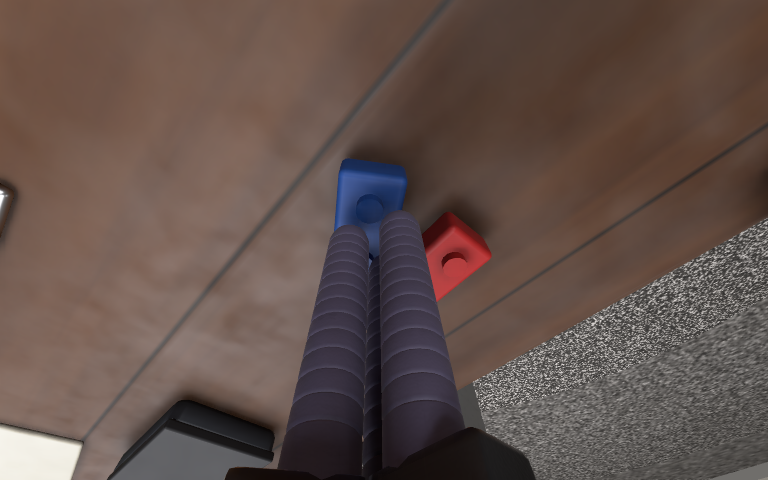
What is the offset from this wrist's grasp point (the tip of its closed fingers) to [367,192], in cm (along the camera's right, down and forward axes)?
(-0.5, -2.0, -0.7)

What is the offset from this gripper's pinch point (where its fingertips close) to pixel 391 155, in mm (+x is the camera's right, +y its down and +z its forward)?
(6, -39, 3)

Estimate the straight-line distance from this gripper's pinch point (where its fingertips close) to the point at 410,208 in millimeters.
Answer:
29

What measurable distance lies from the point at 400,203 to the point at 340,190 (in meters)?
0.03

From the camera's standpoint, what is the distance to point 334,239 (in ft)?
0.40

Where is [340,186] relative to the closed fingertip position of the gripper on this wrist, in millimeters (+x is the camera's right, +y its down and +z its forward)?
(-16, -22, -8)

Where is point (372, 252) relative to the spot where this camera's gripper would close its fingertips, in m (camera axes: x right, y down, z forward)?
(-0.003, 0.007, 0.011)

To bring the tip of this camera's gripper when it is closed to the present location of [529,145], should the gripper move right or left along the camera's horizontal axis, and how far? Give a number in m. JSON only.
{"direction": "right", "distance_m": 0.069}

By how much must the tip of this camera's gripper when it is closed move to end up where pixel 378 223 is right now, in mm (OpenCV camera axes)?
(0, -7, 2)

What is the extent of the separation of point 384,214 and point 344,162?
2.9 cm

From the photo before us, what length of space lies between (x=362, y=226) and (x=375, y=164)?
0.03 metres

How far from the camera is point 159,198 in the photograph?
0.503 feet

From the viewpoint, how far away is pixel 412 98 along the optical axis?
0.430 feet

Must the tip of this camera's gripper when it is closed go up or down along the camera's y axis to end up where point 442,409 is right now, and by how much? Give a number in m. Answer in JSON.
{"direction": "down", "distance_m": 0.033}

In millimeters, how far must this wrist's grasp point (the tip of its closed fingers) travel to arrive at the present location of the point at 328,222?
35

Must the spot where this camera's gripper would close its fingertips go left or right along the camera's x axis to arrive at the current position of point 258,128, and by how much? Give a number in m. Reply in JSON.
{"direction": "left", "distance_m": 0.052}

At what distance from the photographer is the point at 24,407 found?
0.25m

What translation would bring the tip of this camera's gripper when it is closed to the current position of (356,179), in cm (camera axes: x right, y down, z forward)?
(-0.9, -2.5, -1.0)

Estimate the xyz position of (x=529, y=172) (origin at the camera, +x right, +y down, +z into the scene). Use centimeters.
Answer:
(7.0, -3.3, 15.0)

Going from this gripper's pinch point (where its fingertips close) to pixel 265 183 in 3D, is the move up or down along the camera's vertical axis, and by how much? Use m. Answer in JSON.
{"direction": "up", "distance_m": 0.027}
